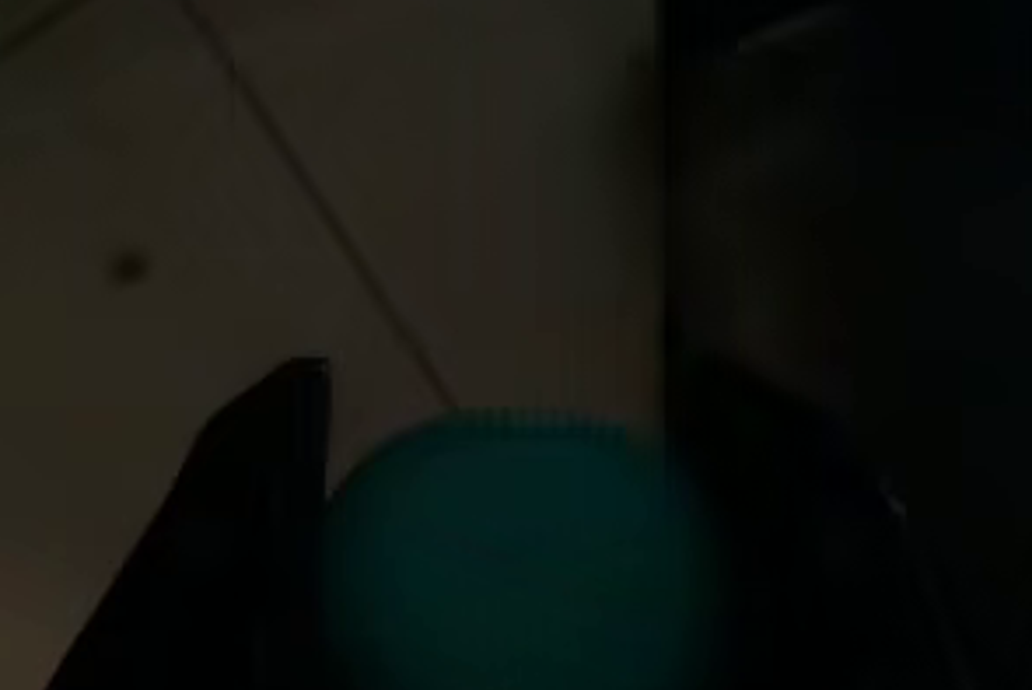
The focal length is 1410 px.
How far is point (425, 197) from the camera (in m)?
0.619
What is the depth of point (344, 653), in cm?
8.7
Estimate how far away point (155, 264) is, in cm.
64.0
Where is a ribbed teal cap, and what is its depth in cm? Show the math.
Location: (522, 572)
Edges: (323, 647), (718, 647)
Span in the image = 718 - 323 = 395 px
True span ≈ 2.4 cm
Depth = focal length × true span / span in the image = 1410 × 2.4 / 395 = 8.6 cm
